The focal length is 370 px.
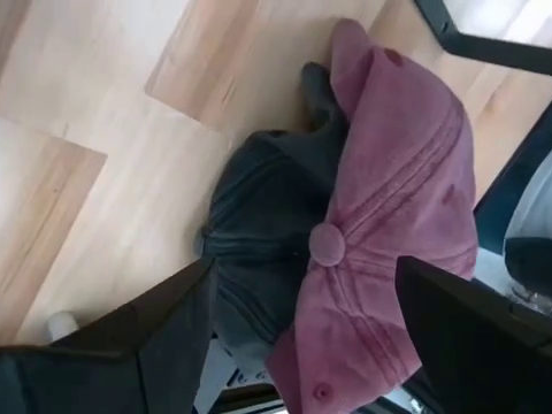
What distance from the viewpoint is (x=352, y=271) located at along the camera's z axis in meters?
0.148

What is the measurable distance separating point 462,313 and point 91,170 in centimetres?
14.1

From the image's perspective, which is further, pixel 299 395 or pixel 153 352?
pixel 299 395

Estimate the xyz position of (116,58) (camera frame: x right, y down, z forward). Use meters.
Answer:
(-0.058, -0.055, 0.136)

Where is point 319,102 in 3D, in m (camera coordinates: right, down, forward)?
(0.019, -0.047, 0.169)

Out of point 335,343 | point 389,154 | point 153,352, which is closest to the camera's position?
point 153,352

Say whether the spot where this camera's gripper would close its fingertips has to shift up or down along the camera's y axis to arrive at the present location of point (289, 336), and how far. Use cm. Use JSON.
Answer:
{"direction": "down", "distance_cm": 4.9}

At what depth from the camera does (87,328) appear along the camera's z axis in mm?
64

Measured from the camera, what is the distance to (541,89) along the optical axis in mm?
395

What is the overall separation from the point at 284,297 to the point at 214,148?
0.087 meters

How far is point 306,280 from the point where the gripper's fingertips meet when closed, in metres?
0.051

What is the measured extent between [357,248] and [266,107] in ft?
0.286

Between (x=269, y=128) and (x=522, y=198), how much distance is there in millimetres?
843

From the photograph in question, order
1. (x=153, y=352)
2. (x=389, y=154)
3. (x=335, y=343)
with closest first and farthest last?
1. (x=153, y=352)
2. (x=389, y=154)
3. (x=335, y=343)

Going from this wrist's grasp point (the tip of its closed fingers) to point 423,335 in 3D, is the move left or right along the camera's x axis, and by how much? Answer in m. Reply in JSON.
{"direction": "right", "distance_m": 0.026}

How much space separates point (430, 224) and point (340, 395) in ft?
0.289

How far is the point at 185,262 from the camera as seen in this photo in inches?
8.13

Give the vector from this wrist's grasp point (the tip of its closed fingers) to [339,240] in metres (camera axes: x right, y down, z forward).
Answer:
(0.014, -0.007, 0.033)

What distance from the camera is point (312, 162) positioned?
165 millimetres

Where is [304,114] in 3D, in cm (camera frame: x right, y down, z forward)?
(1.5, -5.1, 20.5)

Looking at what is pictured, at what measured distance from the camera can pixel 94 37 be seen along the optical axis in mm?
129

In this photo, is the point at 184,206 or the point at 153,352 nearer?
the point at 153,352

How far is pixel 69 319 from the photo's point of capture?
0.176m

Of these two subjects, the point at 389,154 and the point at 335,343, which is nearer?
the point at 389,154

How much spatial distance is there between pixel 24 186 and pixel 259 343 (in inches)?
5.52

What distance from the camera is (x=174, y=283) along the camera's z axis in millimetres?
84

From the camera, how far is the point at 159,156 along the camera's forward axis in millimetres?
166
